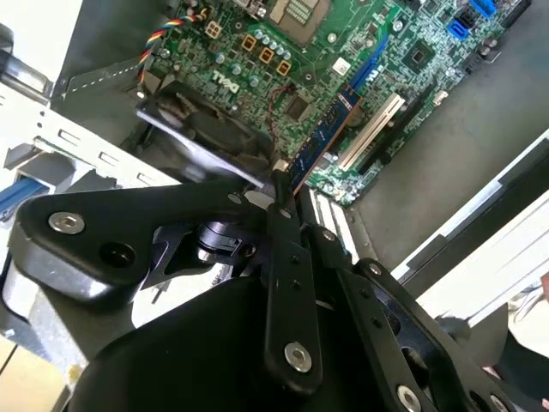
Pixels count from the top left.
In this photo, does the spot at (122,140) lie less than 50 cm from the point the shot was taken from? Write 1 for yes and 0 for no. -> 1
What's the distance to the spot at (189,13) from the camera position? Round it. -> around 28 cm
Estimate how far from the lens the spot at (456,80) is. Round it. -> around 31 cm
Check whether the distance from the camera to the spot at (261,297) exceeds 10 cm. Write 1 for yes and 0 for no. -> 0
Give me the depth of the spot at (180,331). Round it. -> around 7 cm
